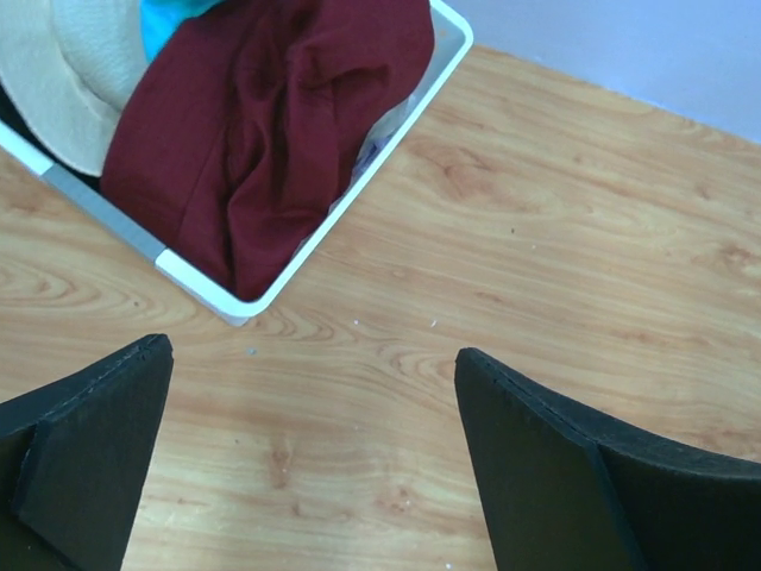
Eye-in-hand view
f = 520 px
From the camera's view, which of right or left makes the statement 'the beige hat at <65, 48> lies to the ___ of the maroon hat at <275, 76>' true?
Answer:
Left
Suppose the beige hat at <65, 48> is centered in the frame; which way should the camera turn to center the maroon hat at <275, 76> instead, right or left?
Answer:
Right
